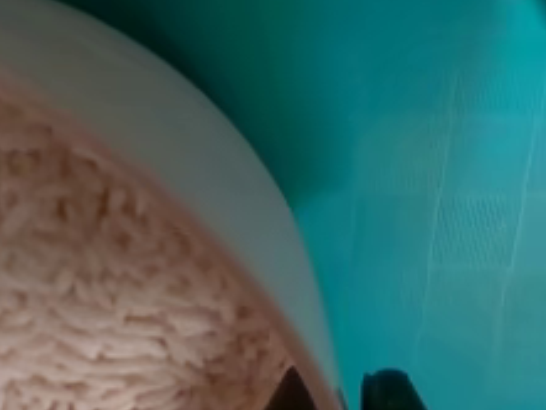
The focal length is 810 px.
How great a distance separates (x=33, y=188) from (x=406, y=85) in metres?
0.05

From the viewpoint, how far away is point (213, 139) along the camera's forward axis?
94 millimetres

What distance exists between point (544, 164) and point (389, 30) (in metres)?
0.03

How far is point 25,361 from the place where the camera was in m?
0.10

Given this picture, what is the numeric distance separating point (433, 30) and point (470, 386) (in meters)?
0.06

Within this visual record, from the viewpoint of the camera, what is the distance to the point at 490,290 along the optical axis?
0.12 m

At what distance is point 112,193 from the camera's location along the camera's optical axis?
0.313 feet

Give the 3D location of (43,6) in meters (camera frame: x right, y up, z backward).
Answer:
(-0.026, 0.023, -0.093)

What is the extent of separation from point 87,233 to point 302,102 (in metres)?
0.03

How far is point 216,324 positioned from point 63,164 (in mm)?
27

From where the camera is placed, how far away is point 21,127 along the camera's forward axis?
92 millimetres

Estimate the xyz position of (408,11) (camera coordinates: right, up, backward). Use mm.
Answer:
(17, 24, -98)

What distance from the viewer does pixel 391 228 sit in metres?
0.12

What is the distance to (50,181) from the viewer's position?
9.4 centimetres

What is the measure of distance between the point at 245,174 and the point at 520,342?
5.8 cm

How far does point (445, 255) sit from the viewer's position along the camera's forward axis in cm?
11.8

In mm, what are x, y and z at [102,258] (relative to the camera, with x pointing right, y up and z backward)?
(-20, -6, -98)

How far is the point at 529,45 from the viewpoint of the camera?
0.328ft
